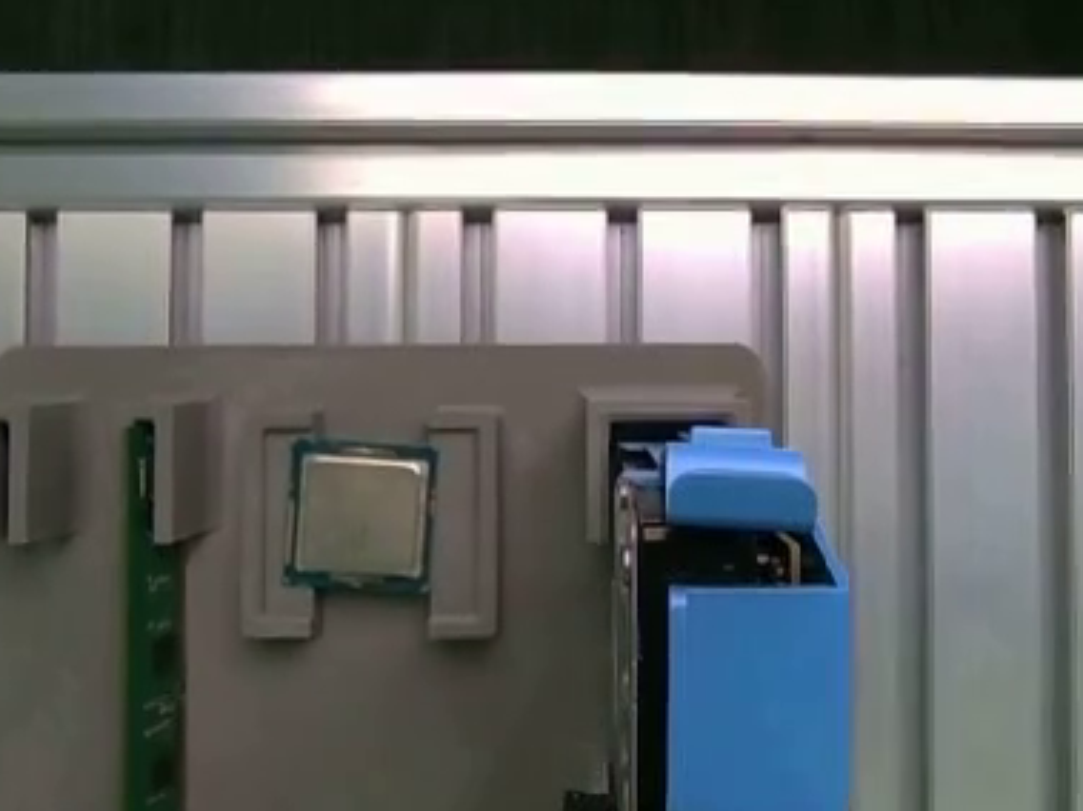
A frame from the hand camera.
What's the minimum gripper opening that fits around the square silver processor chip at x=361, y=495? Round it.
around 3 cm

